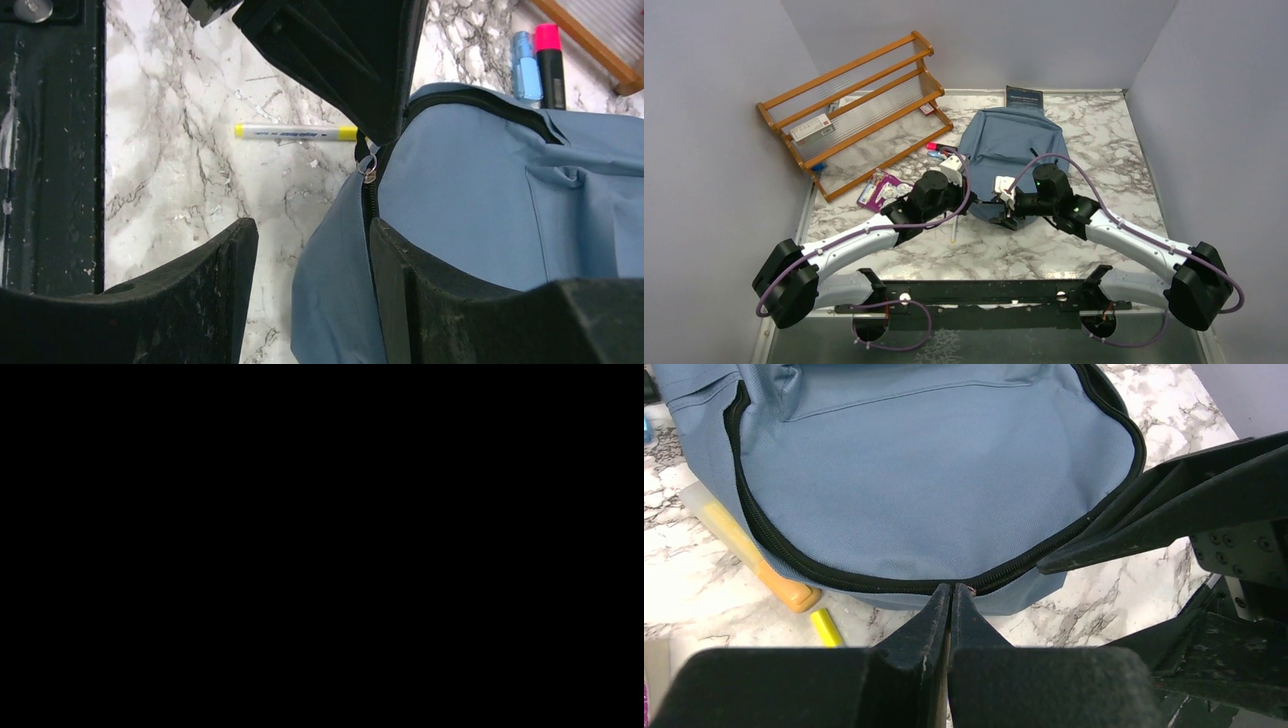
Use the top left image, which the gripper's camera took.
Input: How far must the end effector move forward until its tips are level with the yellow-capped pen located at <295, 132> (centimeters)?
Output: 14 cm
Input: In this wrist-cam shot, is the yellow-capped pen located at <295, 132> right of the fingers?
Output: No
